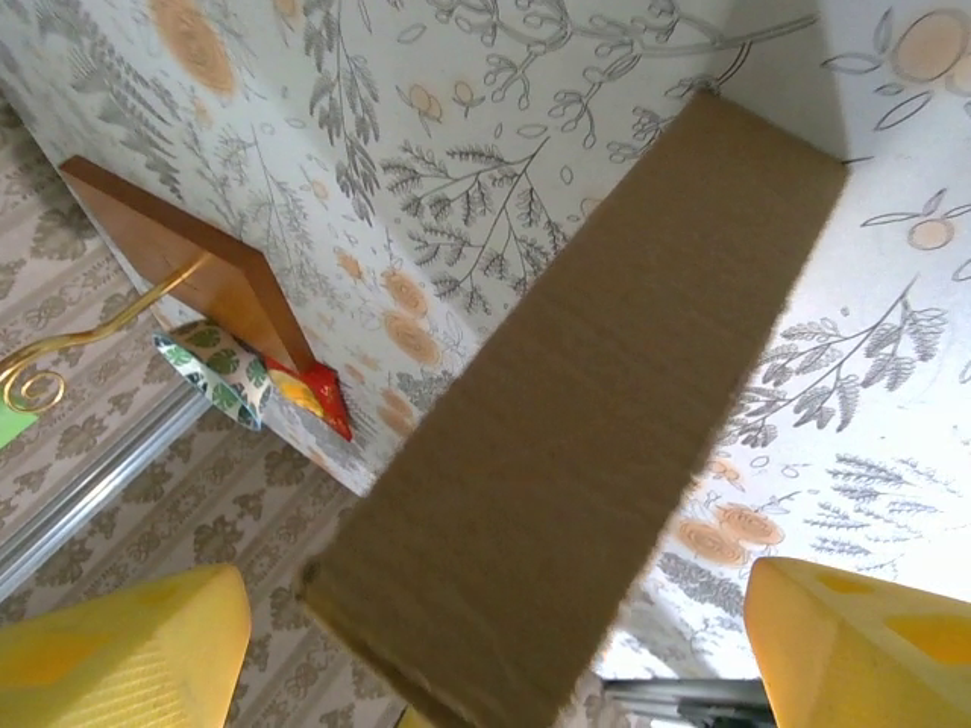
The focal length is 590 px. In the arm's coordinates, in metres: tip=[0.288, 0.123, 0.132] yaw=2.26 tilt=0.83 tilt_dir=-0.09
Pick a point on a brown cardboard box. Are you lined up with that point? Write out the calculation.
Brown cardboard box: pixel (477, 580)
Going straight down, the gripper lands at: (784, 180)
Offset right in the picture ≈ -0.002 m
Offset up in the picture ≈ 0.010 m, after correcting for the viewing angle (in raw pixels, the point is below the landing spot)
Picture right, in the arm's axes = (cos(yaw), sin(yaw)) = (cos(2.26), sin(2.26)) = (-0.636, 0.772)
Picture up, in the arm's axes = (-sin(yaw), cos(yaw)) = (-0.772, -0.636)
Move = offset right × picture right + offset up × picture up = -0.002 × (-0.636, 0.772) + 0.010 × (-0.772, -0.636) = (-0.006, -0.008) m
New position = tip + move = (0.288, 0.123) + (-0.006, -0.008) = (0.282, 0.115) m
Length of the move = √((-0.006)² + (-0.008)²) = 0.010 m
Lined up (within 0.02 m)? 0.010 < 0.02, so yes
